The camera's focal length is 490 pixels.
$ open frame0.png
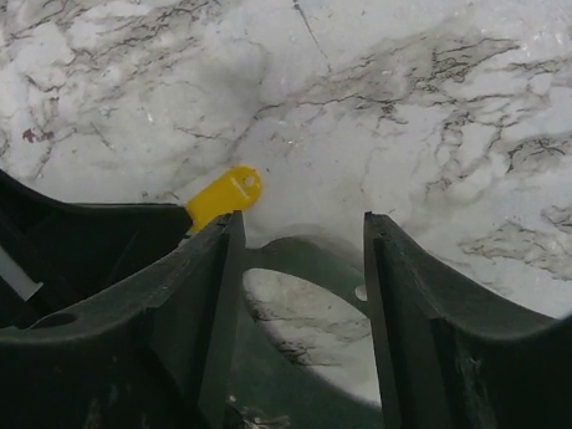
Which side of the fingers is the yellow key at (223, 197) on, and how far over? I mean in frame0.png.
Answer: Best guess: 1.9 in to the left.
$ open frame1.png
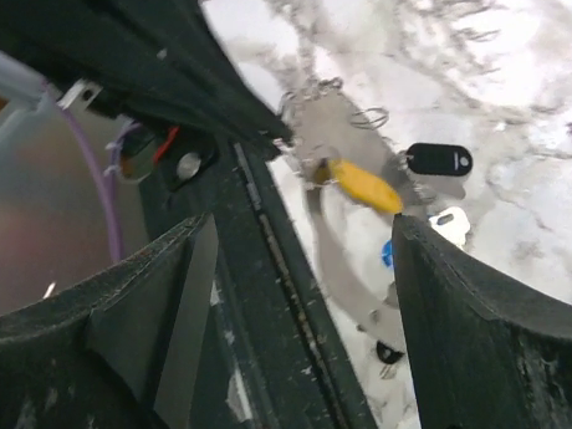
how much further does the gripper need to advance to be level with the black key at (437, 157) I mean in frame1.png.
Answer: About 5.8 in, forward only.
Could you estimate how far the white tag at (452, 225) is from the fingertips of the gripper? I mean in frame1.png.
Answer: I'd put it at 8.0 in.
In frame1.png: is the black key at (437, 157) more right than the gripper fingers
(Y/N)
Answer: Y.
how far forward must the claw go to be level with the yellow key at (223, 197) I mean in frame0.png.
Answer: 3.1 in from the fingertips.
